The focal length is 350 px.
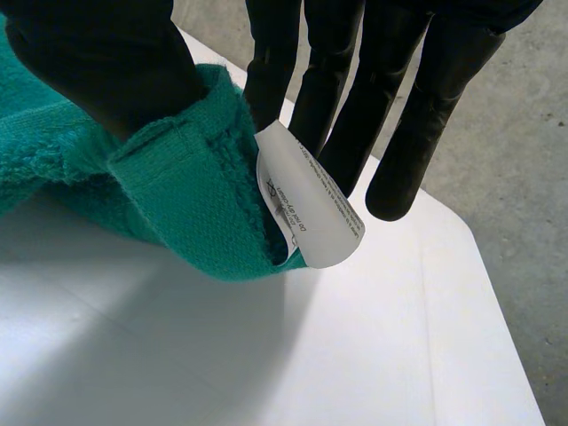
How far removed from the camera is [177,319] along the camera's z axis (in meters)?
0.194

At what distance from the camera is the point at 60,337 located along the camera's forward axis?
15.7cm

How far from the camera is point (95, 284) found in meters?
0.184

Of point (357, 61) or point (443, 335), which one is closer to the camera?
point (443, 335)

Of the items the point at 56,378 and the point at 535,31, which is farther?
the point at 535,31

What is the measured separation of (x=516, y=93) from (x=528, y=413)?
1.511 feet

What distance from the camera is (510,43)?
0.519m

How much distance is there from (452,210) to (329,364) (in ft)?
1.719

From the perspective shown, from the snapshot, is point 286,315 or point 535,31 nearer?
point 286,315

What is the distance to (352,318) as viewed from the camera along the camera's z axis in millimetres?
273

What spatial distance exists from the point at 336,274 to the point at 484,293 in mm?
260

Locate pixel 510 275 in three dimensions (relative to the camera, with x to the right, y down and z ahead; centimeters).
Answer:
(44.8, 12.7, 67.5)

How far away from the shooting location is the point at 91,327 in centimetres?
16.7

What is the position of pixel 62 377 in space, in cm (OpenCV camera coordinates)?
(-9.2, 7.1, 14.7)

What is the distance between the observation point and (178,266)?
22.2cm

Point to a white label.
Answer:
(306,209)

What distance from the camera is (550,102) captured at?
0.537 metres

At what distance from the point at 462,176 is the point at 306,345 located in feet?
1.710
